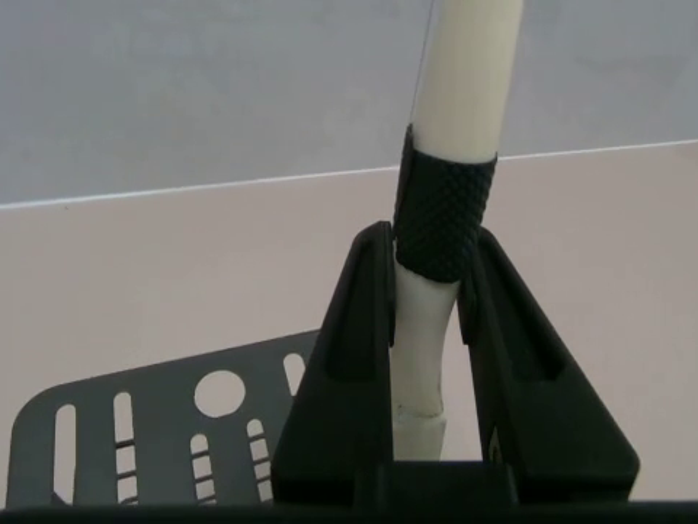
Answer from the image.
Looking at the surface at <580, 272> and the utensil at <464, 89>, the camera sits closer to the utensil at <464, 89>.
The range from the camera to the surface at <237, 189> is 538 millimetres.
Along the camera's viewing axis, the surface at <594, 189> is 625 millimetres out.
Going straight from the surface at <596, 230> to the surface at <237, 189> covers 428 millimetres.
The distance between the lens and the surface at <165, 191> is 522 millimetres.
